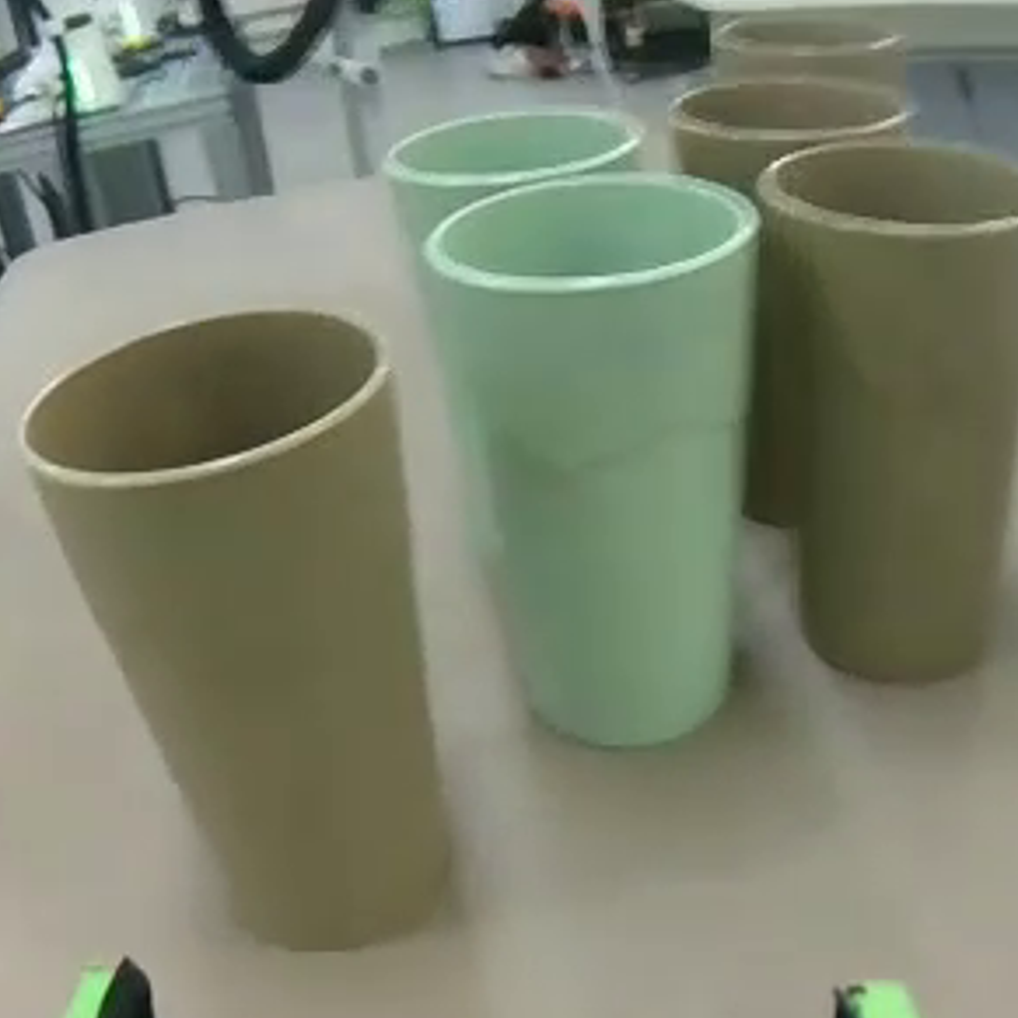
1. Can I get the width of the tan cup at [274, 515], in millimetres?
Something like 70 mm.
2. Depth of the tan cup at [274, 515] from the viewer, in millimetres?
That's 252 mm.
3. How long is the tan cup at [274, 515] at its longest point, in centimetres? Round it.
I'd put the tan cup at [274, 515] at 17 cm.
